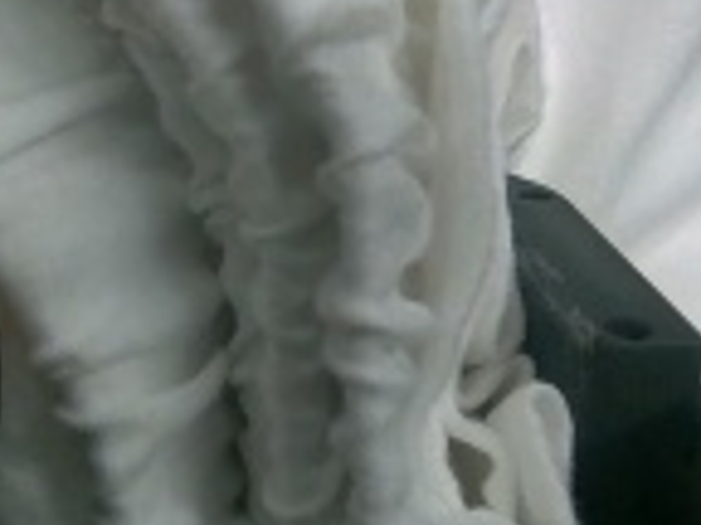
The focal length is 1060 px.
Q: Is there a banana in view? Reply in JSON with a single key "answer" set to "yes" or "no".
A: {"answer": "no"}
Q: How far does the white cloth near (216,240) lie from the point of view of this shot?
A: It's about 8.1 cm away.
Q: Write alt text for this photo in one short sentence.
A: A blurry close-up of gathered white fabric with a dark, hard-edged object beside it.
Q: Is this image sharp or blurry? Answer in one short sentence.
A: The image is blurry, with soft edges and little fine detail.
Q: Depth of pixel (484,235) from the viewer?
A: Pixel (484,235) sits about 8.1 cm away.
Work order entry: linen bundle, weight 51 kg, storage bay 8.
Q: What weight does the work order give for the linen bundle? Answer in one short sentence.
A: The work order gives a weight of 51 kg.
